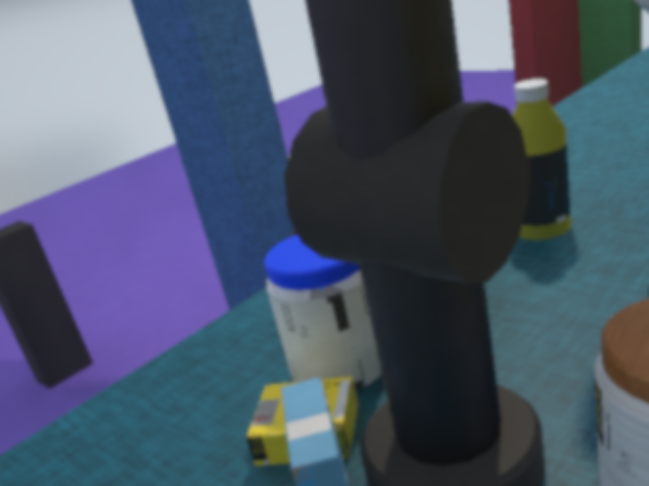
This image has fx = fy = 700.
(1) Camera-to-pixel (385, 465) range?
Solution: Approximately 0.387 m
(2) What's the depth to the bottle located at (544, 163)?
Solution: Approximately 0.648 m
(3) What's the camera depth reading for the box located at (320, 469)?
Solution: Approximately 0.355 m
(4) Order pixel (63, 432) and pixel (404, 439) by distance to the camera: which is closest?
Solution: Pixel (404, 439)
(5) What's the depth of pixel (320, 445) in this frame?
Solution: Approximately 0.364 m
